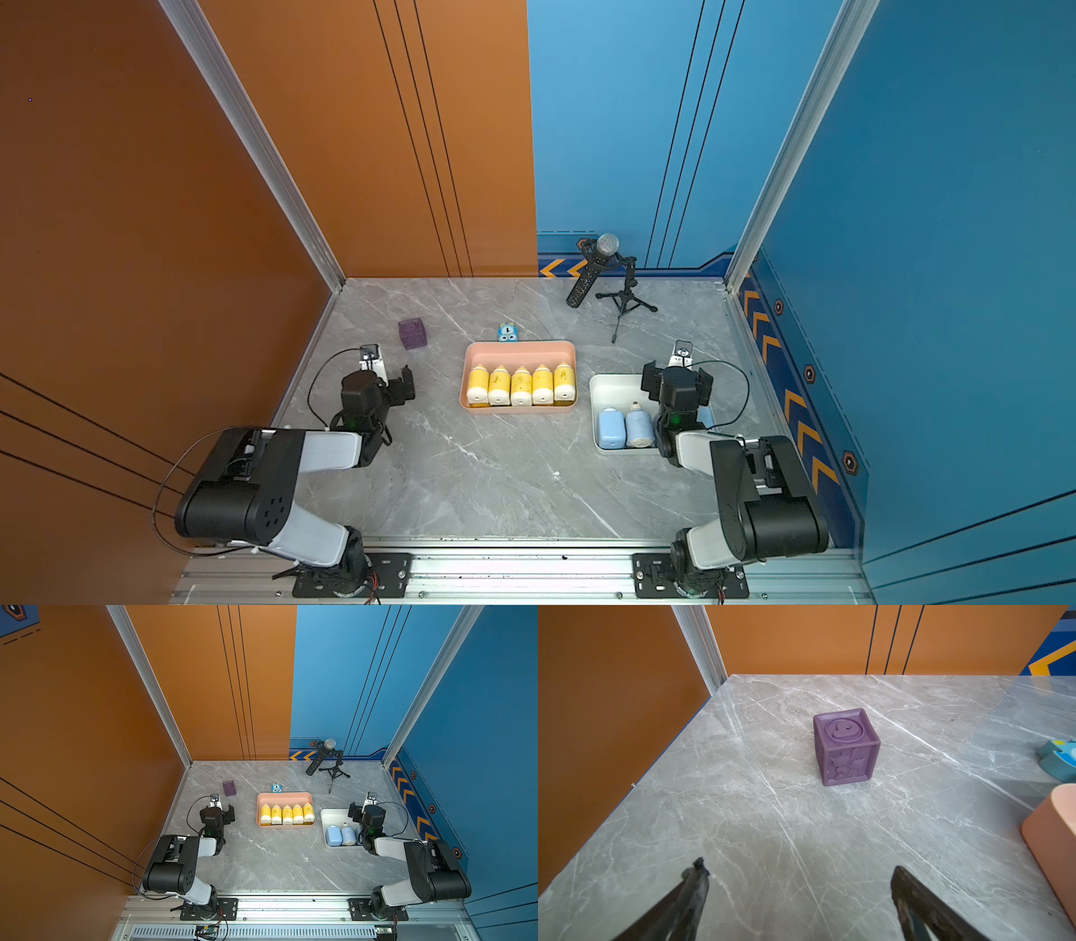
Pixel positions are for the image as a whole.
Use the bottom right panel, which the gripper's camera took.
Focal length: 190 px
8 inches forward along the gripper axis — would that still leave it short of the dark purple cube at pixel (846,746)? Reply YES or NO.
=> NO
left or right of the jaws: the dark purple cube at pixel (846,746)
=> right
